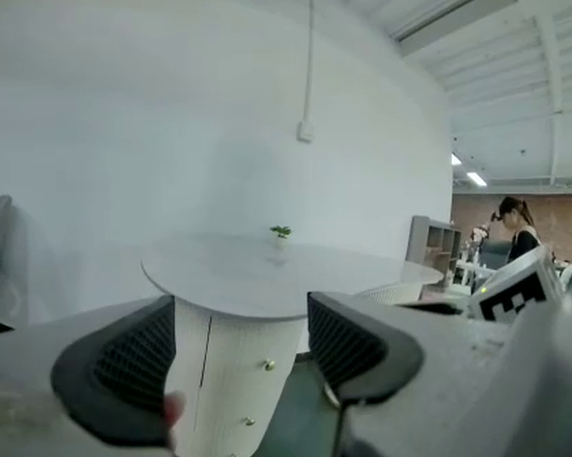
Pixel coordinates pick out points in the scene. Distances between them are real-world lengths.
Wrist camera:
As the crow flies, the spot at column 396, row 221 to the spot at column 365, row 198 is 40 cm.
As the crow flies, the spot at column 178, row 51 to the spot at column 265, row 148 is 62 cm.
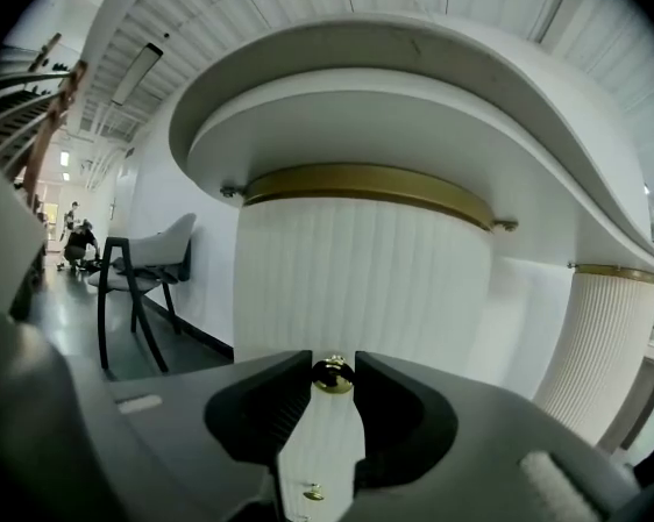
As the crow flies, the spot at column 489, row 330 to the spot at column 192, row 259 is 145 cm.
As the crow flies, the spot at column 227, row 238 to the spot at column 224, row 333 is 51 cm.
